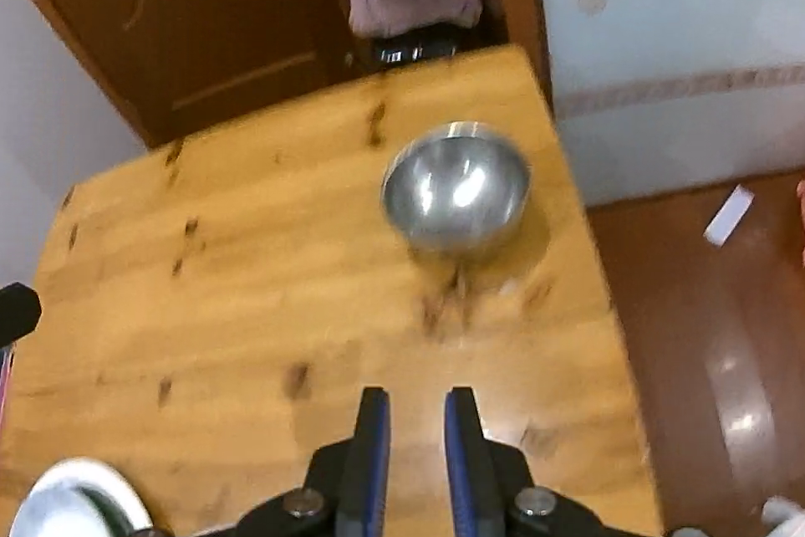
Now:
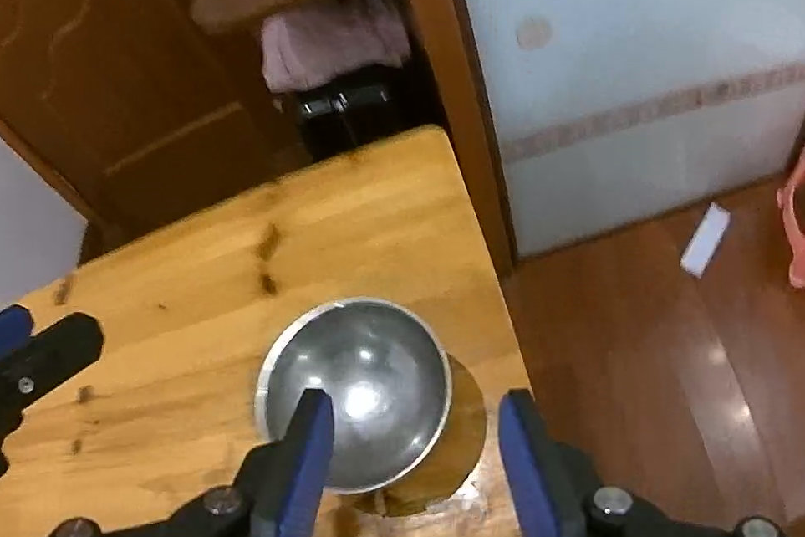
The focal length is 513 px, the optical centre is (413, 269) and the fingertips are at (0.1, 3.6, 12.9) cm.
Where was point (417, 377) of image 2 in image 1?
[506, 183]
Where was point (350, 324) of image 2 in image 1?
[457, 148]
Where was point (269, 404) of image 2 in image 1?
[387, 201]
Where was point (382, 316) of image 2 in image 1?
[483, 145]
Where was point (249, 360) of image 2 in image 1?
[360, 190]
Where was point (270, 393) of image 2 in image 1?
[388, 194]
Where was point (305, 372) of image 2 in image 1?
[419, 177]
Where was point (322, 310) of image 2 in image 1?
[433, 140]
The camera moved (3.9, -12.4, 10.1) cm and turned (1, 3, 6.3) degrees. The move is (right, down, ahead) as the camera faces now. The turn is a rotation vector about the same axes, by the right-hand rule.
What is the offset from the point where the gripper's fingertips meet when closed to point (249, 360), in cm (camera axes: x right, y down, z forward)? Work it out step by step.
In image 1: (360, 190)
Lens distortion: small
With the camera's turn undone = (360, 190) rotated by (-1, -3, -6.3) degrees = (325, 206)
Disparity in y = 206 - 360 = -154 px
Pixels from centre = 206 - 269 = -63 px
Depth = (focal length * move down - pixels from centre * move ahead) / disparity = (513 * (-12.4) - (-63) * 10.1) / (-154) = (-6361.2 - (-636.3)) / (-154) = -5724.9 / (-154) = 37.2 cm
Right of the camera: about -12.5 cm
Down from the camera: about 6.9 cm
Offset = (right, down, depth) - fingertips = (-12.5, 6.9, 37.2) - (0.1, 3.6, 12.9) = (-12.6, 3.3, 24.3) cm
Would closing now pinch that exact spot? no
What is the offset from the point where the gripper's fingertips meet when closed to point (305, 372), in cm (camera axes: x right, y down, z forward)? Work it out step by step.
In image 1: (419, 177)
Lens distortion: small
With the camera's turn undone = (419, 177) rotated by (-1, -3, -6.3) degrees = (383, 187)
Disparity in y = 187 - 372 = -185 px
Pixels from centre = 187 - 269 = -82 px
Depth = (focal length * move down - pixels from centre * move ahead) / disparity = (513 * (-12.4) - (-82) * 10.1) / (-185) = (-6361.2 - (-828.2)) / (-185) = -5533 / (-185) = 29.9 cm
Right of the camera: about -6.5 cm
Down from the camera: about 6.2 cm
Offset = (right, down, depth) - fingertips = (-6.5, 6.2, 29.9) - (0.1, 3.6, 12.9) = (-6.6, 2.6, 17.0) cm
Would closing now pinch that exact spot? no
